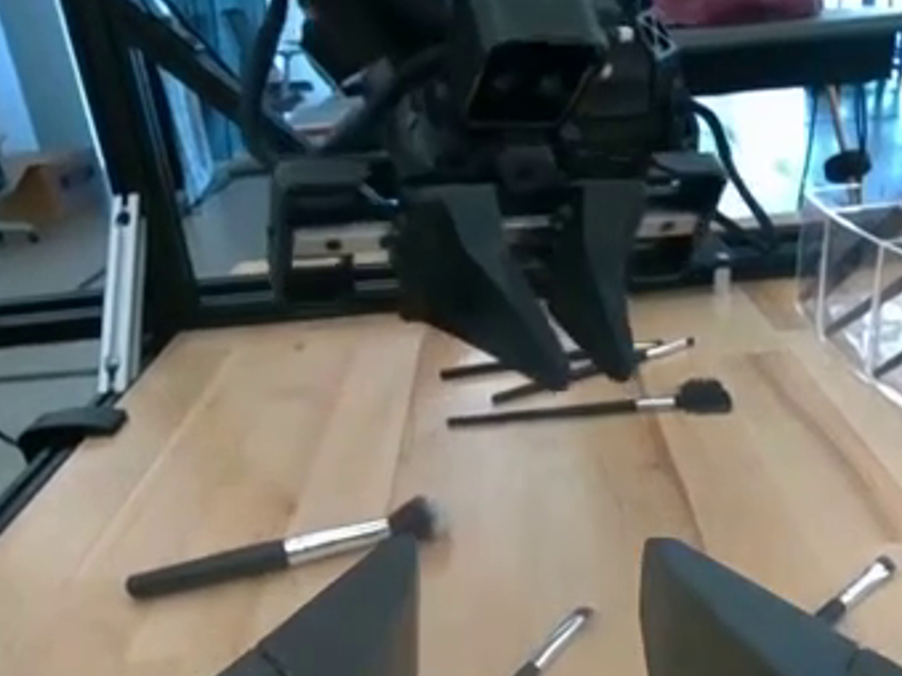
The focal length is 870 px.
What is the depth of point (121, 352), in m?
0.586
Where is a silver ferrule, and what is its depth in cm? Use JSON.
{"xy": [317, 544], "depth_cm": 37.7}
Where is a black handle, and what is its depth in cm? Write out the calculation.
Location: (259, 557)
Opposite edges: (129, 588), (282, 553)
Apparent span = sqrt((282 - 129)**2 + (588 - 553)**2) = 157 px
Physical span ~ 6.5 cm
Distance from the camera = focal length * physical span / apparent span = 870 * 6.5 / 157 = 36.0 cm
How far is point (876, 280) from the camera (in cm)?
45.5
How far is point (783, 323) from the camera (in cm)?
55.4
